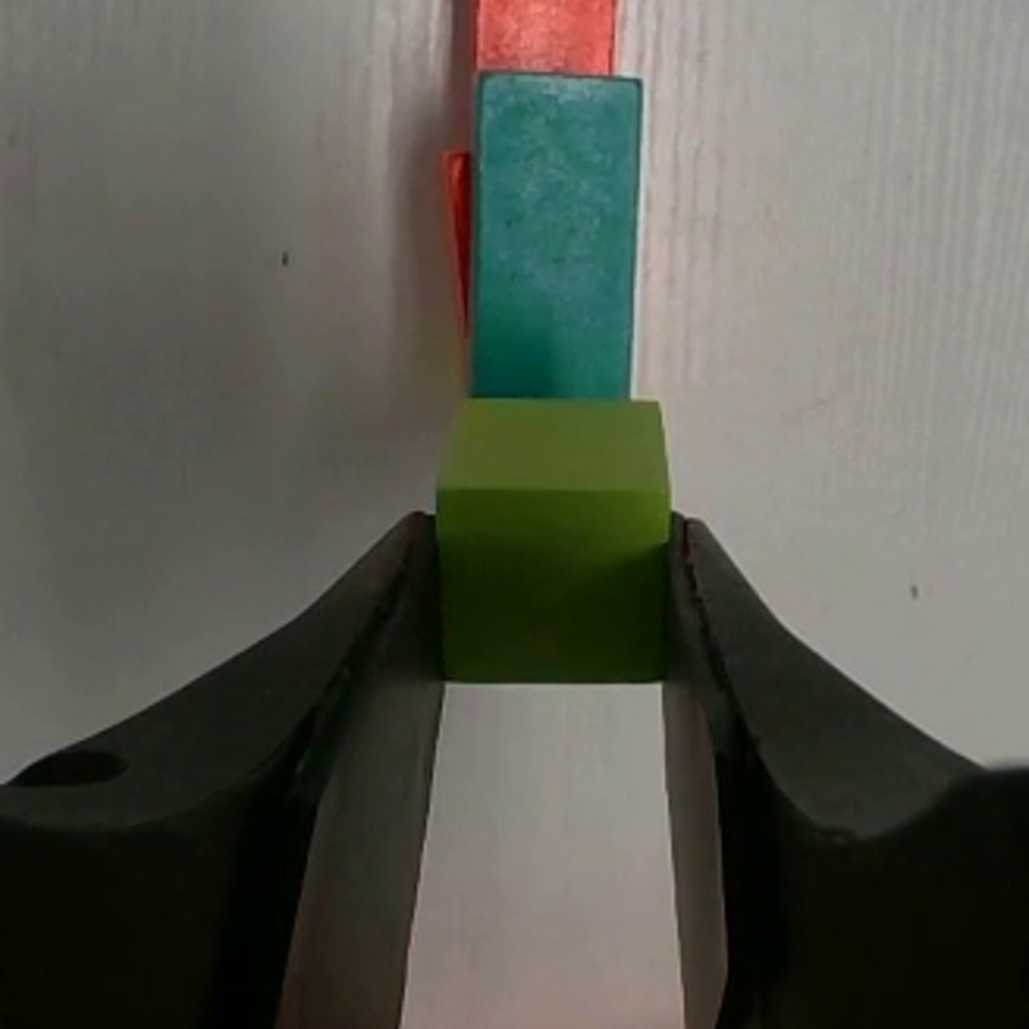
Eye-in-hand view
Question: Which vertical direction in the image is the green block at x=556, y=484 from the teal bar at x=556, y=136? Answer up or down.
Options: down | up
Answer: down

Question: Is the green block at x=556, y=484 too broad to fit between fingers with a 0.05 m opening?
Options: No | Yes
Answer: No

